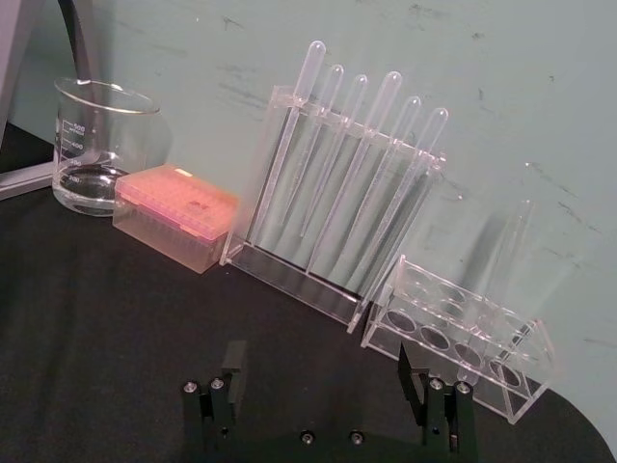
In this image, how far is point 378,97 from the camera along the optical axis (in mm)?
356

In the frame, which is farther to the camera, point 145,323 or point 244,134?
point 244,134

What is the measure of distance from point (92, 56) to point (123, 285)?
0.799ft

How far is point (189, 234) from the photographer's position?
357mm

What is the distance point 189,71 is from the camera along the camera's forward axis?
408 mm

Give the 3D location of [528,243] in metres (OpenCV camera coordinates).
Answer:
(0.217, 0.011, 0.367)

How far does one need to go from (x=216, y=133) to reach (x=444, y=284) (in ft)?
0.98

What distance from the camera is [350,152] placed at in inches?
15.17

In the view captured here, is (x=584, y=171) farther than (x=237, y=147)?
No

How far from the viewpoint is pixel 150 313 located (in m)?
0.31

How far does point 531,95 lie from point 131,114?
0.36 metres

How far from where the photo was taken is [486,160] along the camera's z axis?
35.2cm

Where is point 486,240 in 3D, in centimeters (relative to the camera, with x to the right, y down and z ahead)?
(18.0, 0.9, 37.8)

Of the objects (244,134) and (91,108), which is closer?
(91,108)

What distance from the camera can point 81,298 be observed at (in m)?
0.30

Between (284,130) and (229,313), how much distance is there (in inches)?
7.71

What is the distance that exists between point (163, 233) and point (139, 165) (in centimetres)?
8.5

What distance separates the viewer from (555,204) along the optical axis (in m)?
0.35

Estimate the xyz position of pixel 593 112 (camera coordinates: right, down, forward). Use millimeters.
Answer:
(240, -100, 314)

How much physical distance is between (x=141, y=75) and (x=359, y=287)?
0.35 m

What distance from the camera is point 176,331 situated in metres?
0.30
